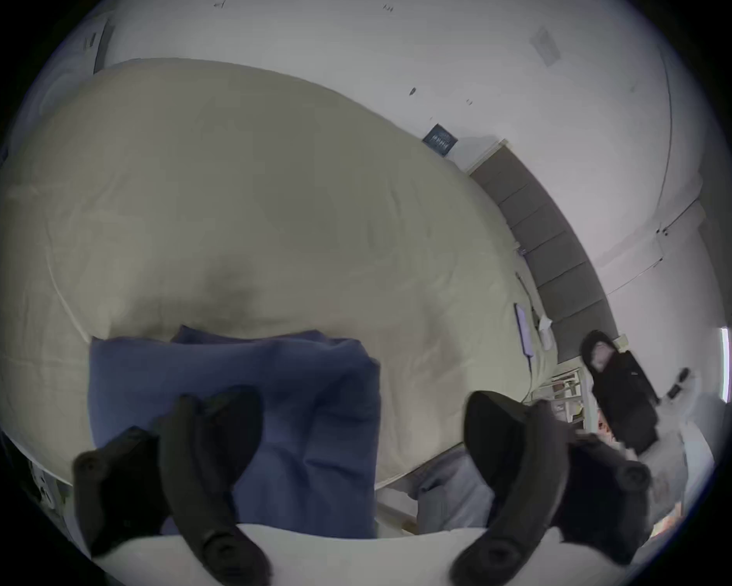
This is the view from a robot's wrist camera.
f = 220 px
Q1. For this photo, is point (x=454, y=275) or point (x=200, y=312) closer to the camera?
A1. point (x=200, y=312)

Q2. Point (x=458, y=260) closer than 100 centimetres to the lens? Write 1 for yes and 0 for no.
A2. 1

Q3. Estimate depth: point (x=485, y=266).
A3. 53.4 centimetres

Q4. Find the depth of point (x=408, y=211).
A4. 42.0 centimetres

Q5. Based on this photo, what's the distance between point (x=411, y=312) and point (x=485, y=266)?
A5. 36.3 centimetres

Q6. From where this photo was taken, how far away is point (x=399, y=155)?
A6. 57.2 centimetres

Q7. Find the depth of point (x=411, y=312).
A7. 30.0 centimetres

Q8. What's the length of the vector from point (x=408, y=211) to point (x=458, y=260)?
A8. 15.2 centimetres

